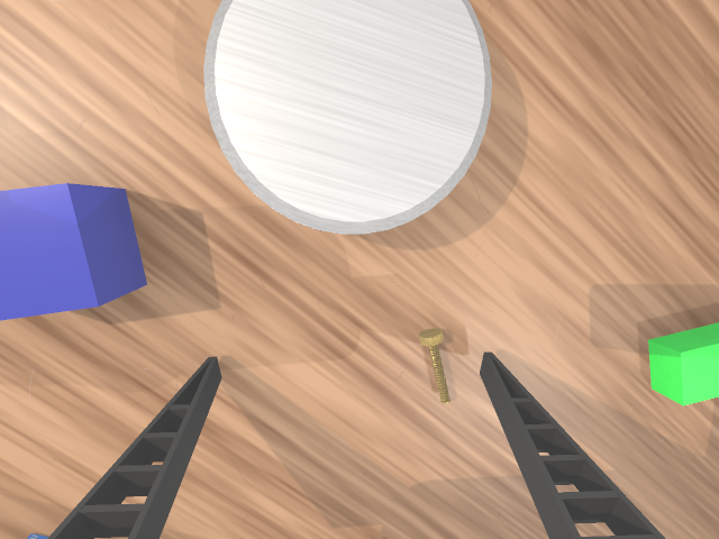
the block at x=65, y=249–the bolt at x=433, y=340 distance: 12.6 centimeters.
the bolt at x=433, y=340 z-depth: 14.9 centimeters.
depth excess of point x=624, y=47 over the block at x=65, y=249: 4.0 centimeters.
the can at x=348, y=104 camera range: 10.8 centimeters.
